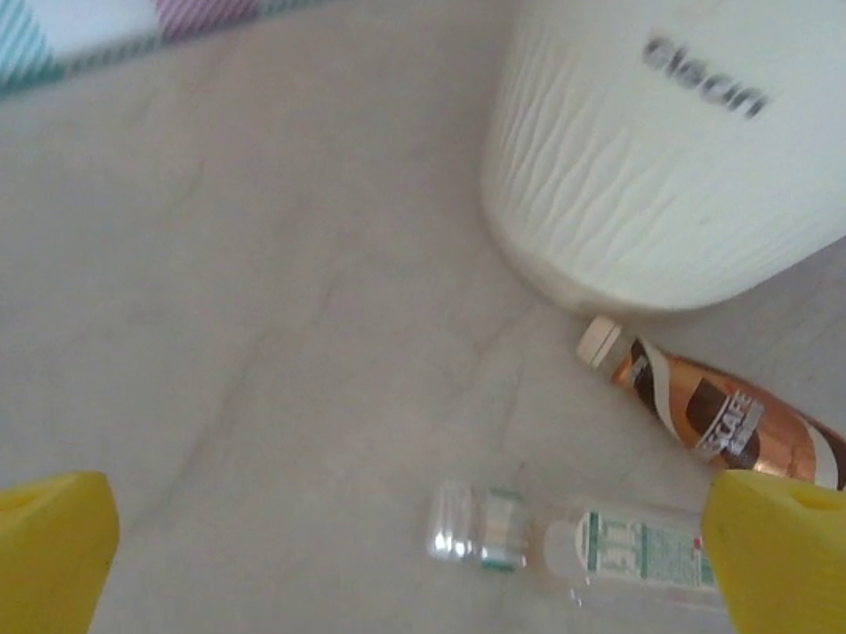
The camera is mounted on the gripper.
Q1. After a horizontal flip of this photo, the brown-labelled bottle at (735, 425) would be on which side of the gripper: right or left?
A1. Left.

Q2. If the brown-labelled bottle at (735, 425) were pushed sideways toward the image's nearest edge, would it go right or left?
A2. Right.

